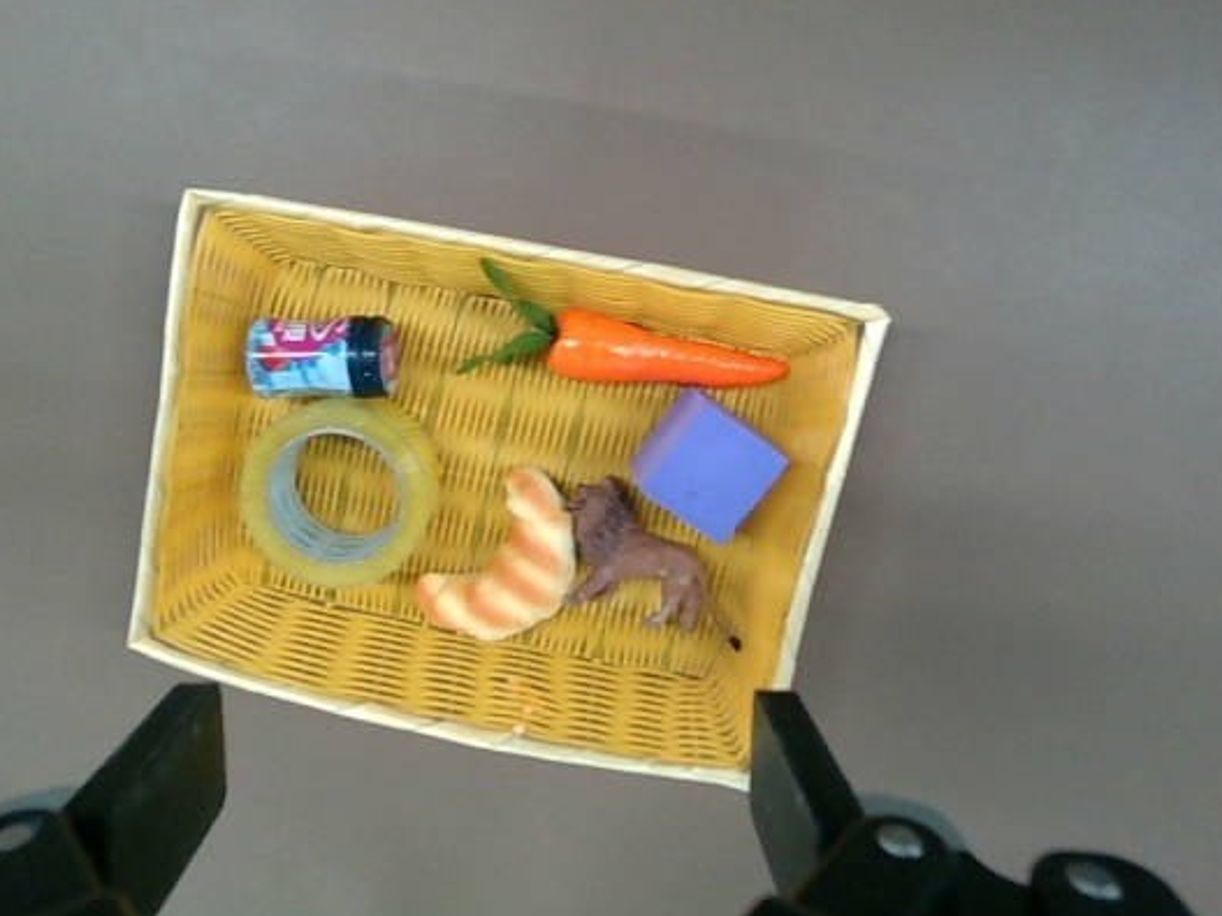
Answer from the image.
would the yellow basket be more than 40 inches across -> no
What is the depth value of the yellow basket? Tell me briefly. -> About 22.1 inches.
